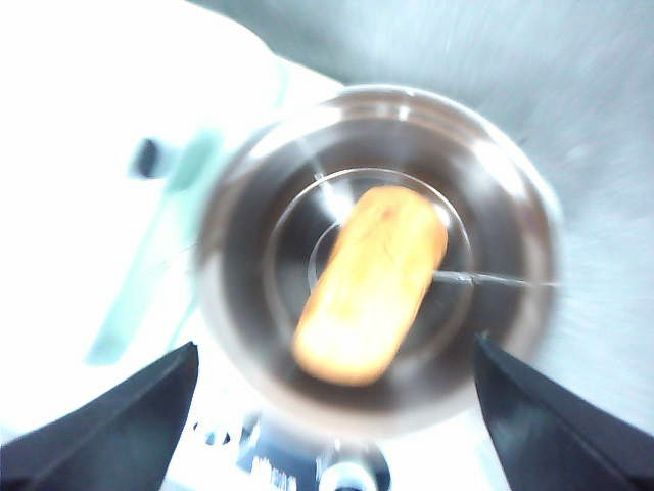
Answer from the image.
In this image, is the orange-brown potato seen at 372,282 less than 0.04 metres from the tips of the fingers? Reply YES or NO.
NO.
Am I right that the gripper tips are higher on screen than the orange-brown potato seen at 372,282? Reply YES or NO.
NO.
